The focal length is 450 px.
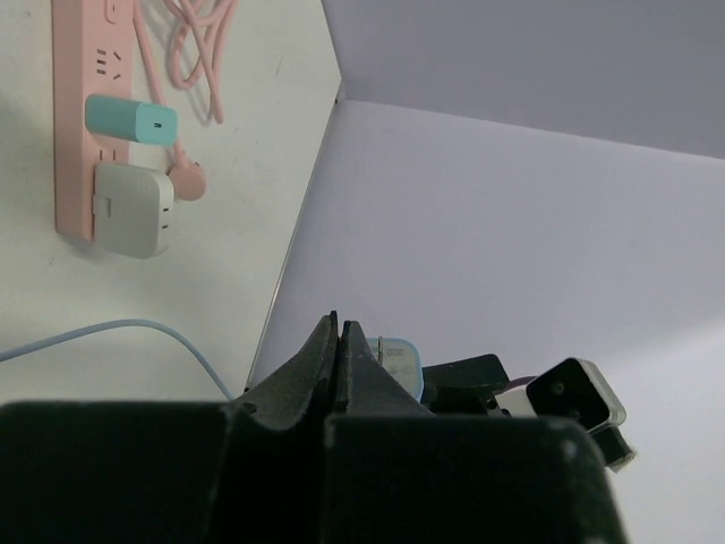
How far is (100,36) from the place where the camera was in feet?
0.979

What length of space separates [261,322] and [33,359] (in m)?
0.438

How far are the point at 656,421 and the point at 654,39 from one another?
0.591 m

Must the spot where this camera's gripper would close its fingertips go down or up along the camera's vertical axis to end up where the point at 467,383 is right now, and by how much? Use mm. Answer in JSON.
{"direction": "down", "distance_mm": 44}

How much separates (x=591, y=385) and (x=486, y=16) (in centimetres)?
58.6

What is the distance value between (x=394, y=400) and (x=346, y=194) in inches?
33.41

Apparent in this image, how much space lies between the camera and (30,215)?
0.309 meters

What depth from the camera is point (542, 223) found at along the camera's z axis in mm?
835

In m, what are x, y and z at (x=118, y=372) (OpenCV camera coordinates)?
(-0.240, 0.097, 0.436)

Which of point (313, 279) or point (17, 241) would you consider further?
point (313, 279)

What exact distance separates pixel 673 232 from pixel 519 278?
0.288 meters

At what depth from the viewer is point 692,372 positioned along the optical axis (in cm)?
74.4

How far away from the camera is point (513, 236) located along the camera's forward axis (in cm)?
83.8

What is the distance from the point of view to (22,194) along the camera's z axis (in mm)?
300

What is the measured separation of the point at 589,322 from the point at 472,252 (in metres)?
0.240

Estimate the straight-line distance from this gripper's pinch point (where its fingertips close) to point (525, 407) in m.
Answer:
0.178

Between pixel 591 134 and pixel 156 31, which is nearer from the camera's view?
pixel 156 31

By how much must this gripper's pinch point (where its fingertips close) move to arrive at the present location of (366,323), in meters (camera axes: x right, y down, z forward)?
(0.016, 0.074, 0.691)

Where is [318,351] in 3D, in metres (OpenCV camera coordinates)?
(-0.010, 0.019, 0.109)

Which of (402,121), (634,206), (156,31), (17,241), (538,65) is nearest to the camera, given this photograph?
(17,241)

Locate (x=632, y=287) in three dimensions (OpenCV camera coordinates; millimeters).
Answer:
(487, 22, 787)

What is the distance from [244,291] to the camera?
67.3 cm

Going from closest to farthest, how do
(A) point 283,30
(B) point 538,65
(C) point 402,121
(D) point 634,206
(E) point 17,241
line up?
(E) point 17,241 → (A) point 283,30 → (B) point 538,65 → (D) point 634,206 → (C) point 402,121

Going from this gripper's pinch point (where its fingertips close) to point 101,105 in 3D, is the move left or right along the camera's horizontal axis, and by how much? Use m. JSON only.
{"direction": "left", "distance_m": 0.171}

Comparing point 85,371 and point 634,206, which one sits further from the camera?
point 634,206

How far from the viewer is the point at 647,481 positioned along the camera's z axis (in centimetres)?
71.8

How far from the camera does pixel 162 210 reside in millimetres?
315
